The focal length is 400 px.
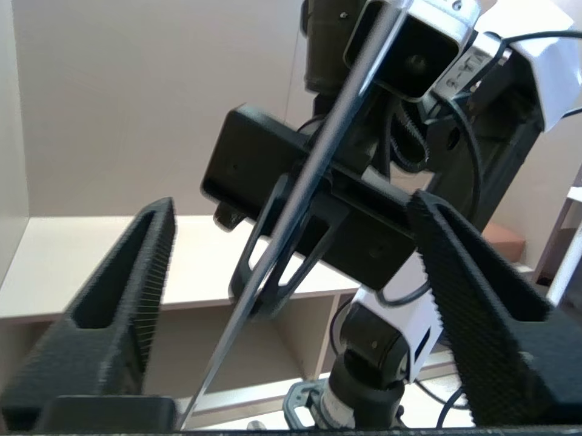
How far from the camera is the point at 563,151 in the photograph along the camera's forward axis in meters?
1.17

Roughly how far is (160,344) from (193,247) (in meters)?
0.30

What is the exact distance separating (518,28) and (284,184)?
1.001 ft

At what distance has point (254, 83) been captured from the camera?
1.08 meters

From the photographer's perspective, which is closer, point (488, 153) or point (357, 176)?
point (357, 176)

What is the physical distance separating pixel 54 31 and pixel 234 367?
3.099 feet

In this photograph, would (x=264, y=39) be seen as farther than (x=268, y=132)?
Yes

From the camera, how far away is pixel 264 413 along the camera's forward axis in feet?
3.32

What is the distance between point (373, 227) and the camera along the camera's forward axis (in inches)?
8.08

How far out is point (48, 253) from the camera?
0.89m

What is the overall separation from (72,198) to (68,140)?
15.9 centimetres

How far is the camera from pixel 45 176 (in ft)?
3.21

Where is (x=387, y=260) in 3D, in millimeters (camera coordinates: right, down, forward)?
(50, 22, 212)

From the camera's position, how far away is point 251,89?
3.547 ft

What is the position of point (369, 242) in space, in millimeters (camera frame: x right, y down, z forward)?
(40, 13, 209)

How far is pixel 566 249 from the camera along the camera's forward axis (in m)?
1.26

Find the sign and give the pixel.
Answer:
(257, 273)
